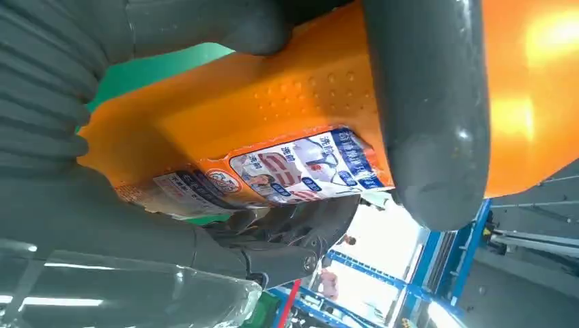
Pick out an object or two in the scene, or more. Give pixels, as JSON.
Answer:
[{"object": "bottle", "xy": [259, 117]}]

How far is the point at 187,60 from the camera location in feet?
1.365

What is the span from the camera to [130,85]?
34.5 centimetres
